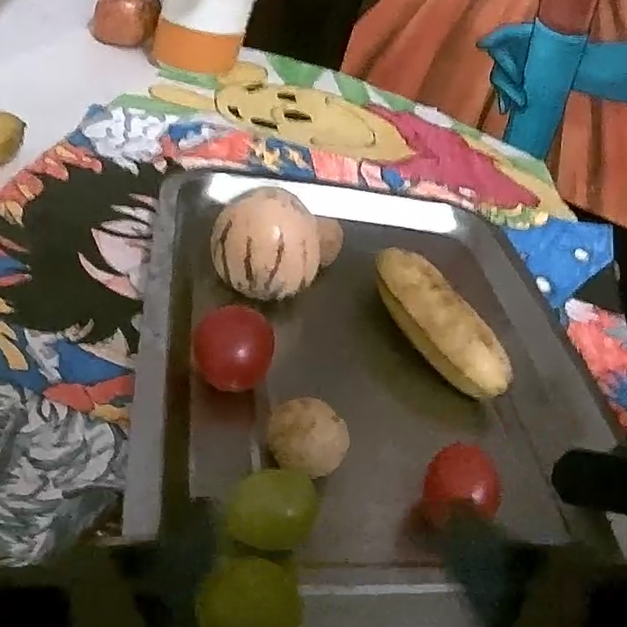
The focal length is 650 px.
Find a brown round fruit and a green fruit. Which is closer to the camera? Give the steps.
Brown round fruit: at (307, 437), depth ≈ 20.8 cm
Green fruit: at (272, 507), depth ≈ 18.6 cm
Depths: 18.6 < 20.8
Closer: green fruit
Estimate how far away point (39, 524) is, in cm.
17.3
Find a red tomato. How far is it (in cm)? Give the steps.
Pixel: (232, 347)
Edge pixels: (233, 305), (233, 393)
Span in the image = 393 - 305 = 88 px
Real span ≈ 3.3 cm
Depth = focal length × real span / span in the image = 650 × 3.3 / 88 = 24.4 cm
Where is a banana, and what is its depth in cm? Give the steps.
Pixel: (444, 320)
Edge pixels: (414, 347), (466, 300)
Span in the image = √((466 - 414)² + (347 - 300)²) = 70 px
Real span ≈ 3.0 cm
Depth = focal length × real span / span in the image = 650 × 3.0 / 70 = 27.9 cm
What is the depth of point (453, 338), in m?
0.27
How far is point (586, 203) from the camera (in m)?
0.84
